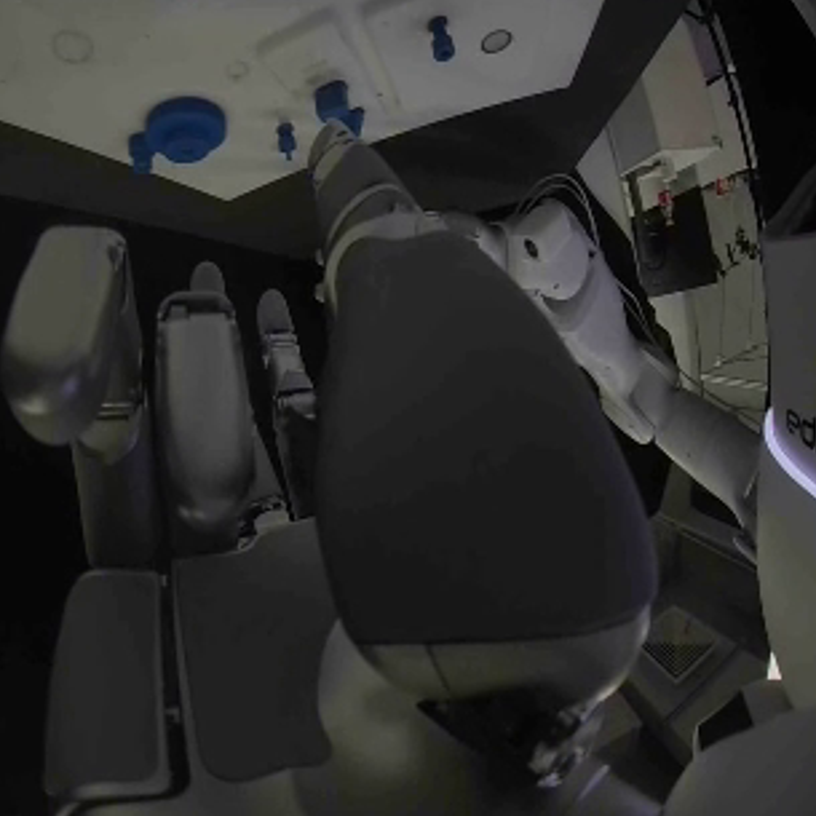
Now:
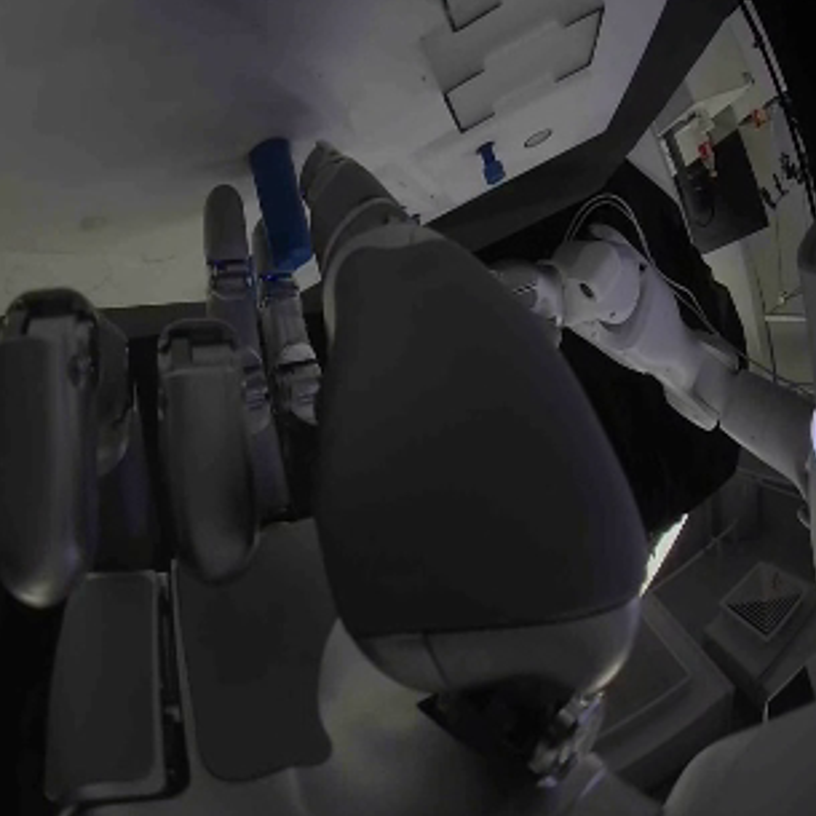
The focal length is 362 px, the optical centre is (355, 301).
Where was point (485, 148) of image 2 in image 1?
[437, 22]
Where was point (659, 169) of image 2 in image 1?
[616, 202]
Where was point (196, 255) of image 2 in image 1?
[114, 71]
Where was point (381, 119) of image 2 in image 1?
out of view
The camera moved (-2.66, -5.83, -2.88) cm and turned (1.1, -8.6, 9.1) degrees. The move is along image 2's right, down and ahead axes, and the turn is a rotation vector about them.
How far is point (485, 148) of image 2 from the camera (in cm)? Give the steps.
Same point in image 1: (437, 22)
Lens distortion: too large to triangulate
Estimated depth ≈ 20.6 cm
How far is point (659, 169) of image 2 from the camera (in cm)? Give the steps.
Same point in image 1: (616, 202)
Lens distortion: too large to triangulate
Estimated depth ≈ 115.6 cm
